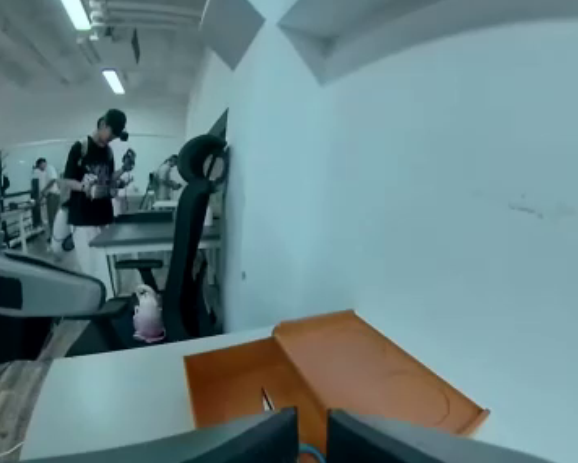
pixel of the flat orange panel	column 380, row 376
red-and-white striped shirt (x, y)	Not in the image.
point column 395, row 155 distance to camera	496 millimeters.
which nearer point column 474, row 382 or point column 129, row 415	Point column 129, row 415.
